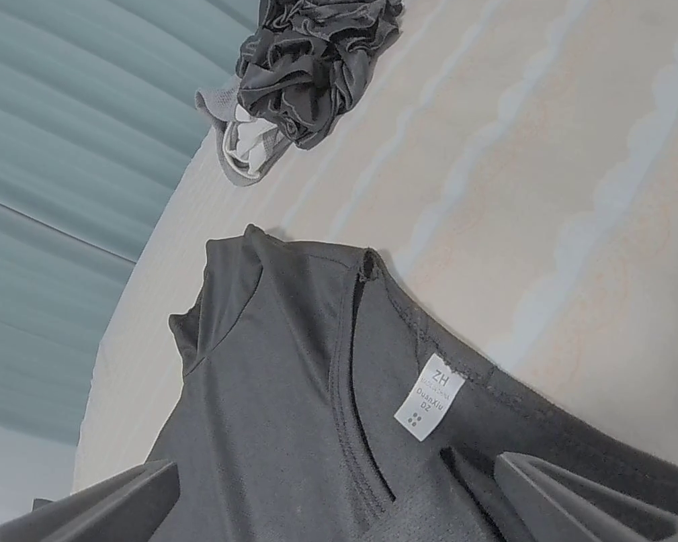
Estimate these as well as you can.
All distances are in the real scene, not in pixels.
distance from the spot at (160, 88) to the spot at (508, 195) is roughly 1.56 meters
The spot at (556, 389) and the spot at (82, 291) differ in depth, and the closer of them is the spot at (556, 389).
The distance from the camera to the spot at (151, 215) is 1.49 meters.
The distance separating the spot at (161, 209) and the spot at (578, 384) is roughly 1.70 meters.
